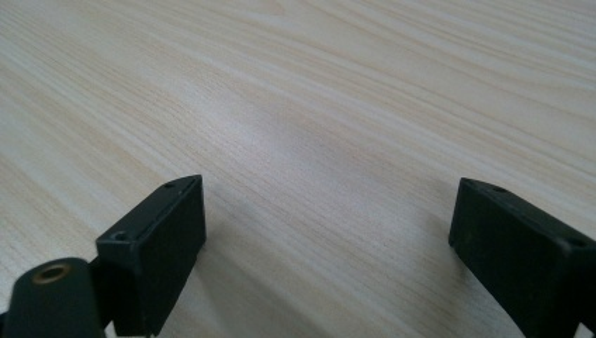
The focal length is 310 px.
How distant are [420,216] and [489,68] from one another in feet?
0.28

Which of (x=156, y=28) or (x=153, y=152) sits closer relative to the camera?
(x=153, y=152)

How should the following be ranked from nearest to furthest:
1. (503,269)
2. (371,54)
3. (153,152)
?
(503,269) → (153,152) → (371,54)

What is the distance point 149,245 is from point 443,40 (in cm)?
15.7

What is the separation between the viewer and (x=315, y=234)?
0.11 meters

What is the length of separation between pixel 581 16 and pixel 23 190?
26.9 centimetres

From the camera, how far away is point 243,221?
0.366ft

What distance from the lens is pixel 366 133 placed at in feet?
0.42

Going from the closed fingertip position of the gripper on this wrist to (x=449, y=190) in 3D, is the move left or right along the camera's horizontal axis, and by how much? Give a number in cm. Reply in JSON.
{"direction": "right", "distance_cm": 4.8}

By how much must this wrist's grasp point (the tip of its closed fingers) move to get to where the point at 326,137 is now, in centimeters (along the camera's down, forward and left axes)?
(-1.9, 1.4, -0.3)

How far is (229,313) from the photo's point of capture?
98mm

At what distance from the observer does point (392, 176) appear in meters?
0.12

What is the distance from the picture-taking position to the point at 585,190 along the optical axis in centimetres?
11.3

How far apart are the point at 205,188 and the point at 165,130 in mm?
34

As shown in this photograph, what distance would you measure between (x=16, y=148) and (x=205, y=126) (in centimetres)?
8.0

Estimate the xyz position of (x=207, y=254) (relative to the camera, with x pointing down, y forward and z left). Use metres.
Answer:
(0.030, 0.107, 0.031)

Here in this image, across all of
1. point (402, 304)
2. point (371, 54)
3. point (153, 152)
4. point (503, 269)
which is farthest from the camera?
point (371, 54)

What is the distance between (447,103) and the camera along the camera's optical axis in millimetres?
133

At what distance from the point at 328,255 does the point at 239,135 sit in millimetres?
60

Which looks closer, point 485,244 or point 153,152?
point 485,244

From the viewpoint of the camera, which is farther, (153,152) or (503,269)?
(153,152)

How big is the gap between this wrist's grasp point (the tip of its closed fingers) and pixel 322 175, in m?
0.008

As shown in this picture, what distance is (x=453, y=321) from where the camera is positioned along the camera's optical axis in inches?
3.76

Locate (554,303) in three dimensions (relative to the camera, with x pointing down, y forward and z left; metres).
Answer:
(0.026, 0.059, -0.050)

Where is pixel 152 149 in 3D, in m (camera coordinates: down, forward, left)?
(-0.008, 0.126, 0.060)

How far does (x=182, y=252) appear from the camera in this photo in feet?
0.24

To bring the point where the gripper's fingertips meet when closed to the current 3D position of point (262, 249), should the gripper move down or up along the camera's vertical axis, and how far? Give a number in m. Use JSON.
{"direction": "down", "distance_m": 0.022}
